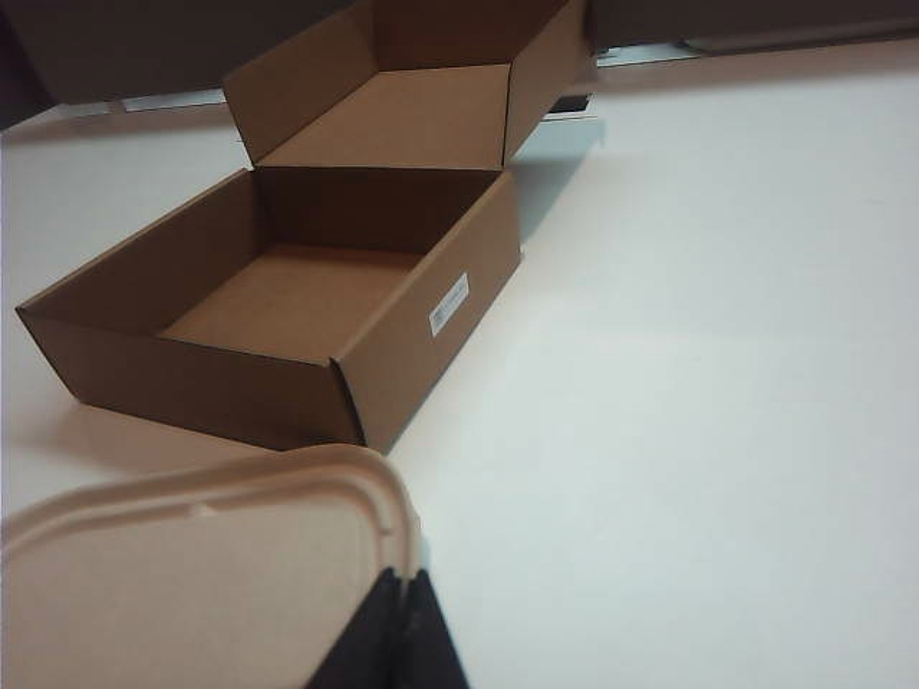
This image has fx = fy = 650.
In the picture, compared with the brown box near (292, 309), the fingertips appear lower.
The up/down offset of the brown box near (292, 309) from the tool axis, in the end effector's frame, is 11.7 centimetres down.
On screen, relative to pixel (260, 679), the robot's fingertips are higher.
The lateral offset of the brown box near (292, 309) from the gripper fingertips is 10.9 centimetres to the left.
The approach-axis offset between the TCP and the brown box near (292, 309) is 30.0 centimetres.
